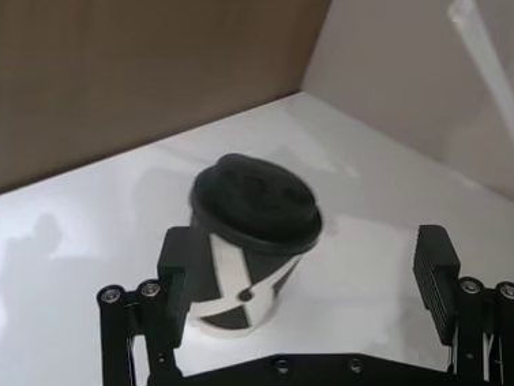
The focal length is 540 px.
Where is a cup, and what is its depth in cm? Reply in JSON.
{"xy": [255, 212], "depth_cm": 32.3}
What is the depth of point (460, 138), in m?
0.784
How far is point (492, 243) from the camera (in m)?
0.641
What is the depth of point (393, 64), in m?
0.799
